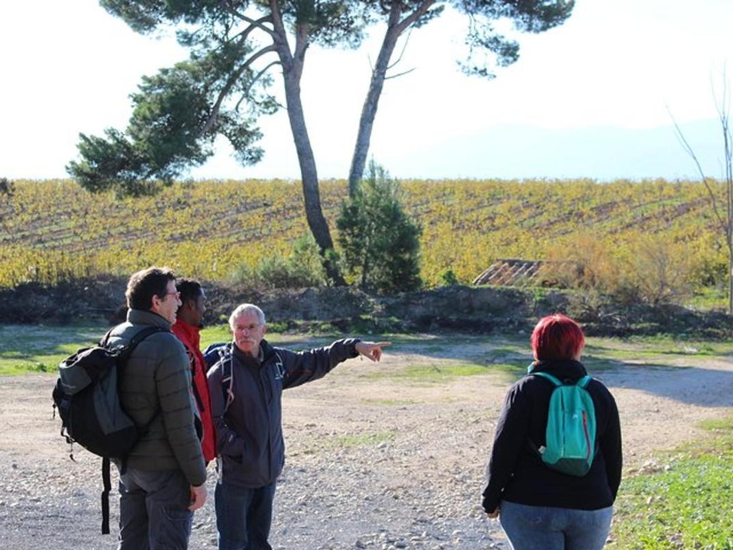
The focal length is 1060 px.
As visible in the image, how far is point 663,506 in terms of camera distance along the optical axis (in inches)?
302

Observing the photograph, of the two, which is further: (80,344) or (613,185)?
(613,185)

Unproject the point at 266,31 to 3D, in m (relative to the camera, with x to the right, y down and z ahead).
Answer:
(-2.33, -5.64, 24.65)

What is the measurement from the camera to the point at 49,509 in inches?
317

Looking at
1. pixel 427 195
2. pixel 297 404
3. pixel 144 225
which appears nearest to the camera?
pixel 297 404

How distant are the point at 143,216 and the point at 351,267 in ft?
70.7

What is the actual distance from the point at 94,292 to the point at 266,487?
19.0m

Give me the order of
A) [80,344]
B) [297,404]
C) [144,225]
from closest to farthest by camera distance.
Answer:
[297,404]
[80,344]
[144,225]

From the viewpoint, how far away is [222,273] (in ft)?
89.2

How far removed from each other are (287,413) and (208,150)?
13718 millimetres

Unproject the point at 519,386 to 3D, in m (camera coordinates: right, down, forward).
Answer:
(0.62, 0.46, 4.37)

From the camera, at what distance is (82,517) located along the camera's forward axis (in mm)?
7879

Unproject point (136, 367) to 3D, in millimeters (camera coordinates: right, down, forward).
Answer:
(-999, 401, 4603)

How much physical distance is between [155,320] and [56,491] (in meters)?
4.40

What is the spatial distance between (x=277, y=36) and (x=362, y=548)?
1902cm

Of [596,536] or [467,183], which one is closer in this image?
[596,536]

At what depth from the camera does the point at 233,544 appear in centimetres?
561

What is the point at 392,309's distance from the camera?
867 inches

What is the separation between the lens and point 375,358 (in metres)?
5.85

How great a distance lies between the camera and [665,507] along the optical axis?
7.63 meters

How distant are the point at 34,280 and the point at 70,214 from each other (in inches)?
837

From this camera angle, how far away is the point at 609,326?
20087 mm

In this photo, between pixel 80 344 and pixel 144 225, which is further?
pixel 144 225
